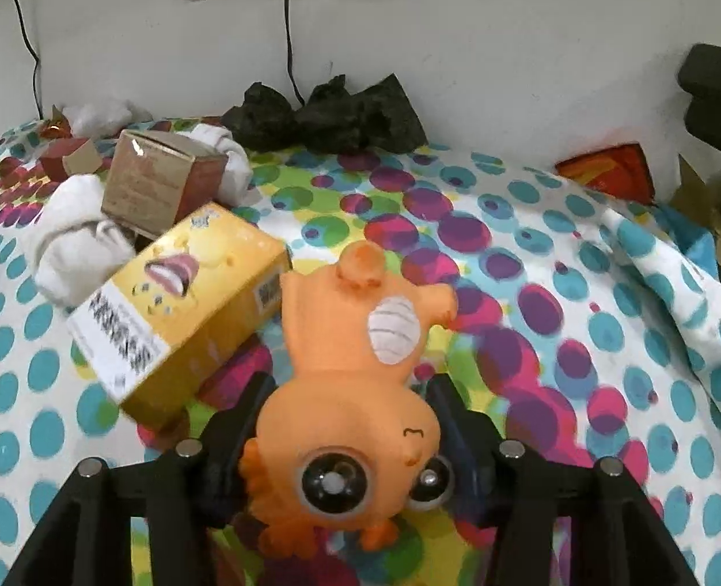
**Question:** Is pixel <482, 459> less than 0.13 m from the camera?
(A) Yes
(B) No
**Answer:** A

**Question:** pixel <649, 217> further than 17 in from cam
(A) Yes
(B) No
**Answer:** B

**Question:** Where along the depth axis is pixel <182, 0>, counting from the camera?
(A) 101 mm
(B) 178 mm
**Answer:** B

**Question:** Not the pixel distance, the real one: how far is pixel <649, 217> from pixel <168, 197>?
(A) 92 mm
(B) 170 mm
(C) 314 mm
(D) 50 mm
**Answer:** C

